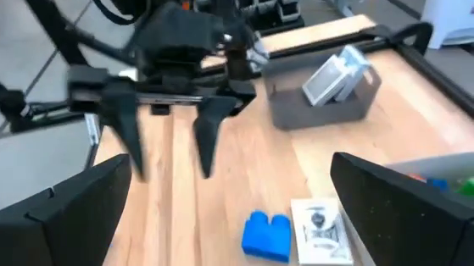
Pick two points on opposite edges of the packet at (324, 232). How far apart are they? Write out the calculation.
Real size ≈ 6.6 cm
Edges: (296, 237), (344, 230)
Size in pixels = √((344 - 296)² + (237 - 230)²) = 49 px
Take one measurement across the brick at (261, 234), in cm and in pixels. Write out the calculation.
Real size ≈ 6.6 cm
Edges: (242, 232), (291, 239)
Size in pixels = √((291 - 242)² + (239 - 232)²) = 49 px
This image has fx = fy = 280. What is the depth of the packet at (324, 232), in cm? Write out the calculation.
Distance from the camera = focal length · real size / size in pixels = 280 · 6.6 / 49 = 37.7 cm
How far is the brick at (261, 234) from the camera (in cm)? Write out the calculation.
Distance from the camera = focal length · real size / size in pixels = 280 · 6.6 / 49 = 37.7 cm
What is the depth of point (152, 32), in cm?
24.7
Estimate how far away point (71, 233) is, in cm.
6.8
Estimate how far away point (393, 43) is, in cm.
63.4
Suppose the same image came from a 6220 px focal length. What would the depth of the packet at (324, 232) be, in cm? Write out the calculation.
Distance from the camera = focal length · real size / size in pixels = 6220 · 6.6 / 49 = 837.8 cm
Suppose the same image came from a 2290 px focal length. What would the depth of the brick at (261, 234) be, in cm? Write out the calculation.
Distance from the camera = focal length · real size / size in pixels = 2290 · 6.6 / 49 = 308.4 cm
